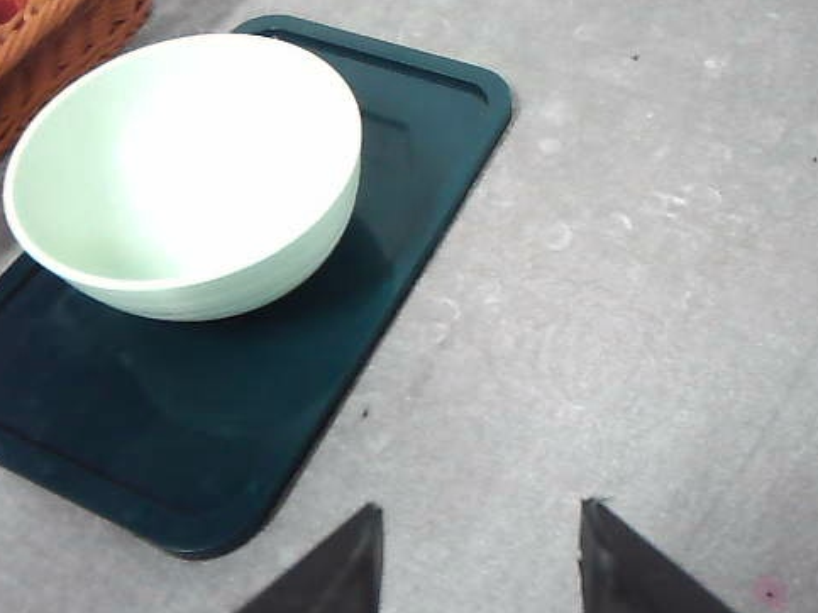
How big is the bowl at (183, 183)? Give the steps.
Actual size ≈ 13.1 cm
Edges: (5, 176), (358, 176)
Apparent size = 358 − 5 = 353 px
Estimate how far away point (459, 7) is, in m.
0.43
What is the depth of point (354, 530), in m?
0.11
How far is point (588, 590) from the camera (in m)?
0.11
